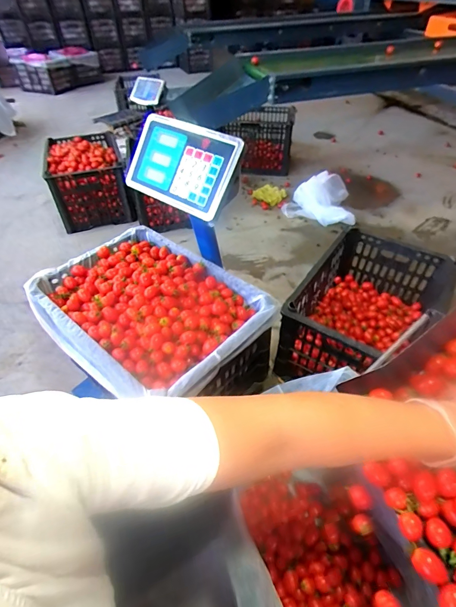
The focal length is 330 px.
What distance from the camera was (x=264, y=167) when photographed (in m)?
2.050

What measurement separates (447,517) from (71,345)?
65.9 centimetres

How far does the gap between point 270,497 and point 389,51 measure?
189.9 cm

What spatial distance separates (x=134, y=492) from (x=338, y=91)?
5.508ft

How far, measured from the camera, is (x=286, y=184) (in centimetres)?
194.2

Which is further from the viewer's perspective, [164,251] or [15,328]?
[15,328]

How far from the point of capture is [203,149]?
1.976 ft

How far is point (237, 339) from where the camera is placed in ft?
2.024

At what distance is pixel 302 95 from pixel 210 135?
3.282ft

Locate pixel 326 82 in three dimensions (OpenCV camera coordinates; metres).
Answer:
(0.401, -0.904, 1.353)

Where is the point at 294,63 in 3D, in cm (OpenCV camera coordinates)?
(33.0, -119.7, 165.0)

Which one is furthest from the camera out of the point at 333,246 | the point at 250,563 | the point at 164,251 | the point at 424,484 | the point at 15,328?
the point at 15,328

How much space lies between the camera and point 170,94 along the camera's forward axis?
7.800 ft

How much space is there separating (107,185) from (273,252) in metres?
0.805

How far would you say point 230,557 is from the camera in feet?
1.571

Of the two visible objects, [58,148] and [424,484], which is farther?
[58,148]

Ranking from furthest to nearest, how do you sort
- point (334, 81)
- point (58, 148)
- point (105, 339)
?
1. point (58, 148)
2. point (334, 81)
3. point (105, 339)

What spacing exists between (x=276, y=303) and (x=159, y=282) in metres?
0.257

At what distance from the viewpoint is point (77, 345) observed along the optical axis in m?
0.646

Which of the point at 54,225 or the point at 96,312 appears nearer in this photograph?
the point at 96,312

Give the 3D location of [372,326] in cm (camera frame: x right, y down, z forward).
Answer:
(43.9, 7.0, 100.3)

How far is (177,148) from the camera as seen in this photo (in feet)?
2.098

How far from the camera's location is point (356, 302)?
1.078 m
